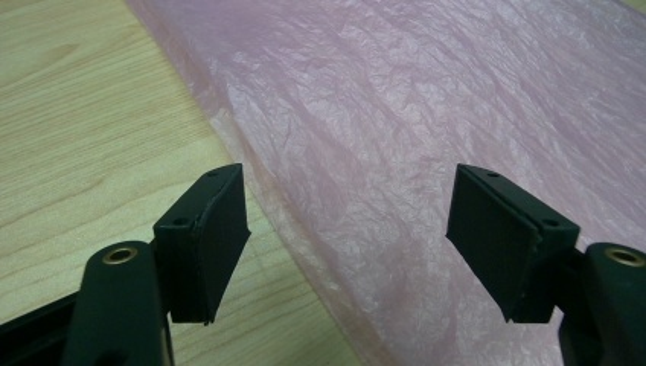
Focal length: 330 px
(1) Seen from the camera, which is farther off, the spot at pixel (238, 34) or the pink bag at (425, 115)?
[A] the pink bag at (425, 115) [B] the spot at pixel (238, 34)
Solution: B
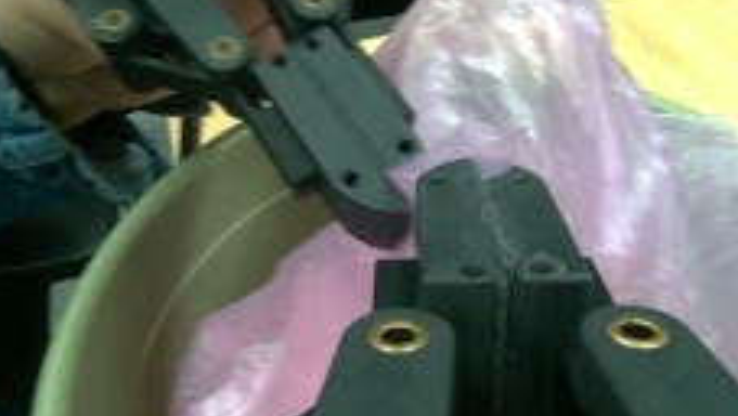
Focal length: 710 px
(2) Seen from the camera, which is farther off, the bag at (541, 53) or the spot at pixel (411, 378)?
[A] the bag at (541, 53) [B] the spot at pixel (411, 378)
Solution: A
